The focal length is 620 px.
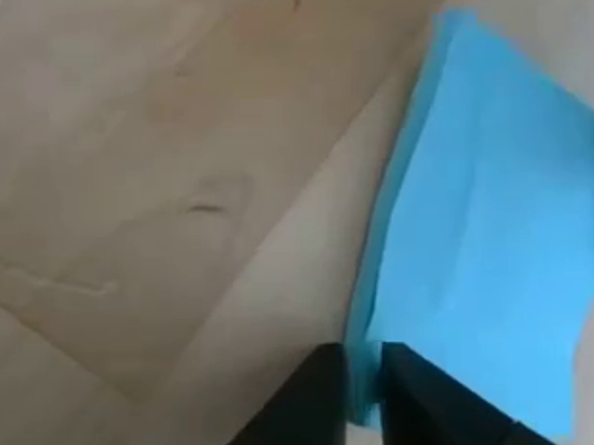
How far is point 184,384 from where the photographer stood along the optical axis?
7.6 centimetres

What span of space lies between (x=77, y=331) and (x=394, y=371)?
0.155ft

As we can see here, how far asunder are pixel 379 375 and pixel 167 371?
4.1 centimetres

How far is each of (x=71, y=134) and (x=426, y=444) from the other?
5.5 cm

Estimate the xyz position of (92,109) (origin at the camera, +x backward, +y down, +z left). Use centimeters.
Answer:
(-6.7, -1.2, 2.2)

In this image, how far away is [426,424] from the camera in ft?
0.245

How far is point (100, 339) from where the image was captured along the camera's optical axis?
68 mm

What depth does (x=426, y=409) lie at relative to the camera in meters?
0.077

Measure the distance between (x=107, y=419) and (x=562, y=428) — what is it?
121mm

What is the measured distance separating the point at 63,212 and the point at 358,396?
0.060 meters

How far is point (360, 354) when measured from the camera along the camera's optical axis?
103mm

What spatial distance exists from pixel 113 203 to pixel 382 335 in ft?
0.188

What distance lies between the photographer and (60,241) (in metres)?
0.065

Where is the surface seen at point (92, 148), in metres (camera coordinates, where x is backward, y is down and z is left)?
(-0.067, -0.008, 0.022)

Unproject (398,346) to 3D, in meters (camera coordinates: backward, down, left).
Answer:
(-0.101, 0.021, -0.017)

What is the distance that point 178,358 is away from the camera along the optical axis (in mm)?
75

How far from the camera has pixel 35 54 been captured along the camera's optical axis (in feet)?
0.206

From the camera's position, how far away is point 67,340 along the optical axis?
0.066 m
